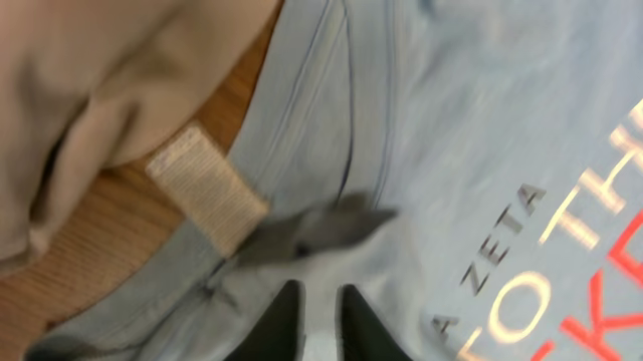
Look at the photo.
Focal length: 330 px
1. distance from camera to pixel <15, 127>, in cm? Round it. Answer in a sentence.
Pixel <15, 127> has a depth from the camera of 8 centimetres.
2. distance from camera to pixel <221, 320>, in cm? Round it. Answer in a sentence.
Pixel <221, 320> has a depth from the camera of 14 centimetres.
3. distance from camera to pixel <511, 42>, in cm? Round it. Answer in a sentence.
Pixel <511, 42> has a depth from the camera of 14 centimetres.
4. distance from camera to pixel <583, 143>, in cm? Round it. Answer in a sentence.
Pixel <583, 143> has a depth from the camera of 16 centimetres.
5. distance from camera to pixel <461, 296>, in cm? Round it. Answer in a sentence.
Pixel <461, 296> has a depth from the camera of 16 centimetres.
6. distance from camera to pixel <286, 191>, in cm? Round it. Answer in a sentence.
Pixel <286, 191> has a depth from the camera of 14 centimetres.
